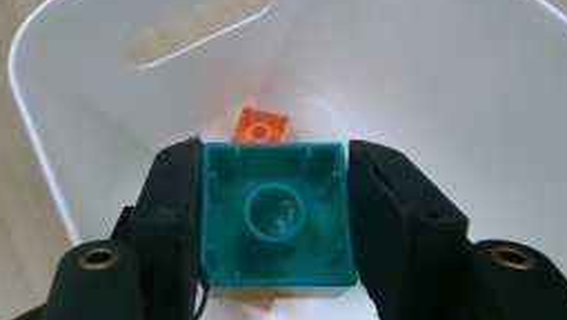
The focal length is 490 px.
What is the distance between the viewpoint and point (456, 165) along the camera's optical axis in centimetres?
26.7

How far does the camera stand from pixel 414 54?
0.251m

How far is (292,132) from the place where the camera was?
1.039 feet

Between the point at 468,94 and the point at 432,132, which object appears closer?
the point at 468,94

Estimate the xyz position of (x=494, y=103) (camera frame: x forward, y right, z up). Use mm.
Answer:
(227, 94, 26)

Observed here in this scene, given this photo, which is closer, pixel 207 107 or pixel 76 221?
pixel 76 221

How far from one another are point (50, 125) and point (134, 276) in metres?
0.130

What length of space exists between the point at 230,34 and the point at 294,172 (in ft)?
0.555

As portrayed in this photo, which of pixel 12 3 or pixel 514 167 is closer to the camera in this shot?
pixel 514 167

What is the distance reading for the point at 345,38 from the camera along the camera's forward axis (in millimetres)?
277

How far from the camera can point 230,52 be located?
0.859 feet

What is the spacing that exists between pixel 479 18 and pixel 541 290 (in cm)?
17.1

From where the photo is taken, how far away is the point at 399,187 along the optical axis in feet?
0.269

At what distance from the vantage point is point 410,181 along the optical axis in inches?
3.33

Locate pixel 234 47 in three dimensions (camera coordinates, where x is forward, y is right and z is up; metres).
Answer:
(0.261, -0.027, 0.061)

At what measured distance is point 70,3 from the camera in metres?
0.176

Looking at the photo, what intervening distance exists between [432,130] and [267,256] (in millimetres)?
196

